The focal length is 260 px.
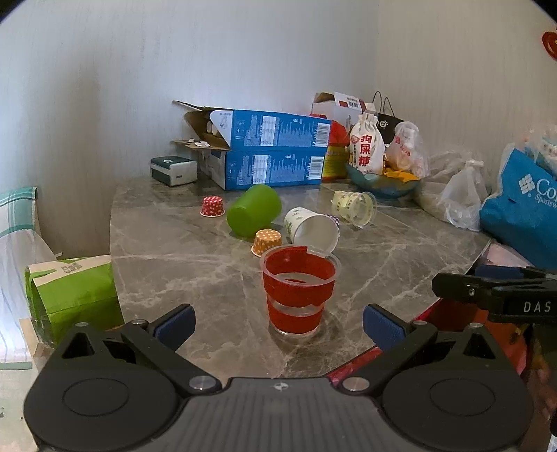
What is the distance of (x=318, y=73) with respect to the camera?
0.88 metres

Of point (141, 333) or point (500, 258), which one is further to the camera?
point (500, 258)

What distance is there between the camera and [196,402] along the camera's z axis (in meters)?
0.05

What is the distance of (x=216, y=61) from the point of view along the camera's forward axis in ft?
2.20

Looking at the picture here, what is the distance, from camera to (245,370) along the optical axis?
215mm

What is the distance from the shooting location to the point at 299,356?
0.768ft

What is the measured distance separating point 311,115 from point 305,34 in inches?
14.01

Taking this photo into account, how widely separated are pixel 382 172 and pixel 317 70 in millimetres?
542

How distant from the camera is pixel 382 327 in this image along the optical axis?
11.7 cm

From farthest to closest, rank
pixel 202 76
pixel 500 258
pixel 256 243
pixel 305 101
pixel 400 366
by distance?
pixel 305 101 → pixel 202 76 → pixel 500 258 → pixel 256 243 → pixel 400 366

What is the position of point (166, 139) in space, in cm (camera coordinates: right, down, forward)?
(-35.0, -33.3, 71.4)

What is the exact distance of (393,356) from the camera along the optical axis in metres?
0.07

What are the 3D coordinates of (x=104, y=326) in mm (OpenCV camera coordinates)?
(-324, 151, 388)

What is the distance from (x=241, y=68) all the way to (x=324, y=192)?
517 mm

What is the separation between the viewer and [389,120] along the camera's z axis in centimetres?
98.7

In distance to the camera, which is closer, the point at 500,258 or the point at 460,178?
the point at 500,258

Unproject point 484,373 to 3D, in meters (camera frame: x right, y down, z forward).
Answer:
(0.059, 0.037, 0.050)

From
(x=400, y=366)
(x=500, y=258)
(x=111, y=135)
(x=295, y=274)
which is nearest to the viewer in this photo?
(x=400, y=366)

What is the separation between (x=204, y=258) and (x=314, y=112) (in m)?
0.86

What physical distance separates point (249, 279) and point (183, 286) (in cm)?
8.6

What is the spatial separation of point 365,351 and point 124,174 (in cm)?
79.1

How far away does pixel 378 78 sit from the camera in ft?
3.37
